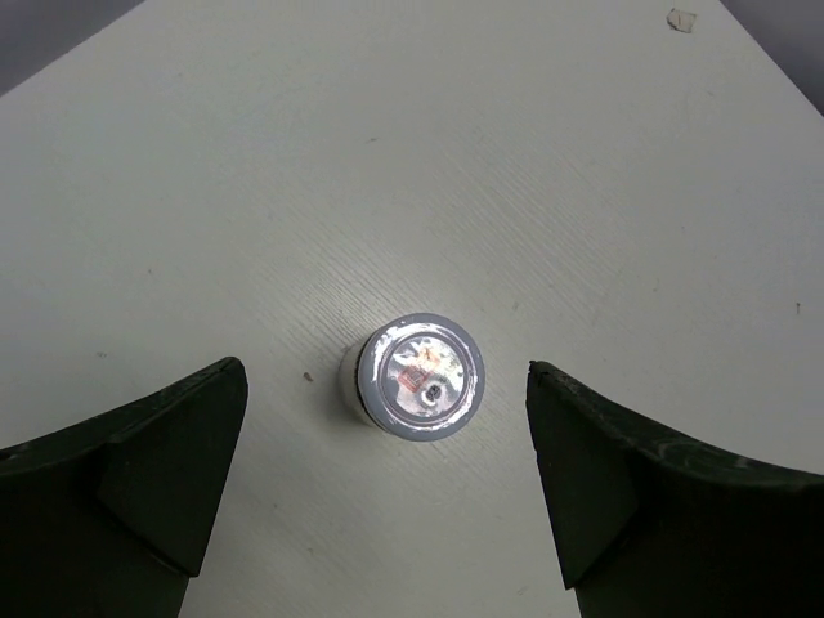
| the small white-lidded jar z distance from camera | 23.7 centimeters |
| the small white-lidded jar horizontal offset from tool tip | Right by 1.0 centimeters |
